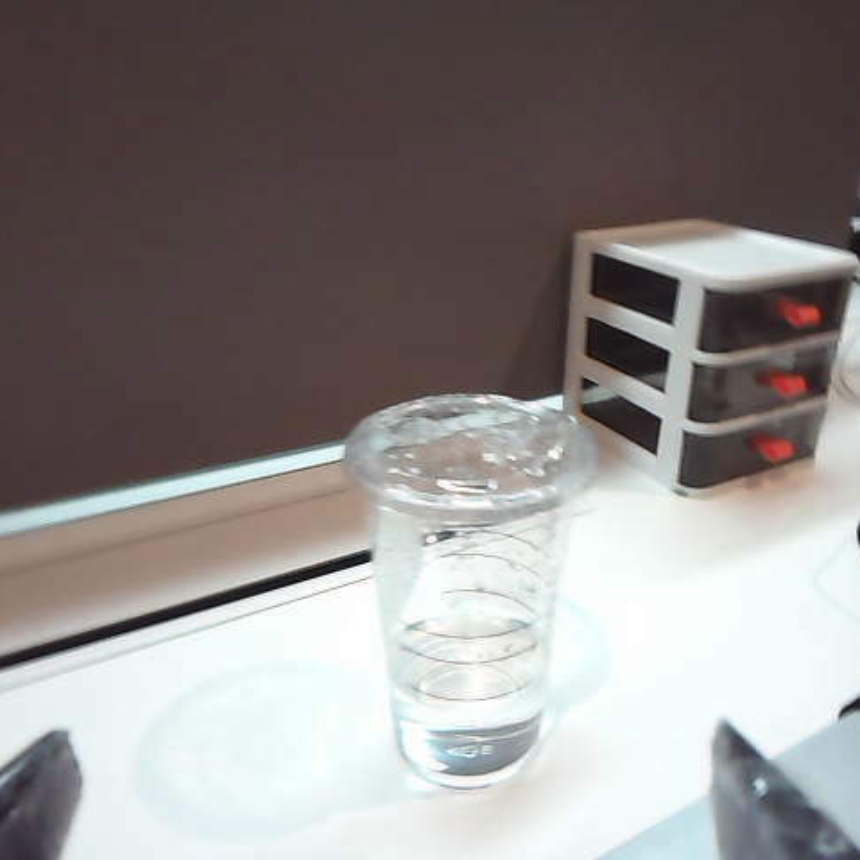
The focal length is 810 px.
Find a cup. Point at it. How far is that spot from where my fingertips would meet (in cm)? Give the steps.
Where the fingertips would meet: pixel (390, 758), depth ≈ 9.5 cm
Cup: pixel (468, 475), depth ≈ 28.4 cm
Ahead = object depth - fingertip depth = 28.4 - 9.5 = 18.9 cm
Right of the fingertips ≈ 0.9 cm
Down from the fingertips ≈ -2.3 cm
Distance = sqrt(ahead^2 + right^2 + down^2) = sqrt(18.9^2 + 0.9^2 + (-2.3)^2) = 19.1 cm
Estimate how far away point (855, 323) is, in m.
0.94
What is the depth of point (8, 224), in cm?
44.7
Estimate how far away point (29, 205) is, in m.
0.45
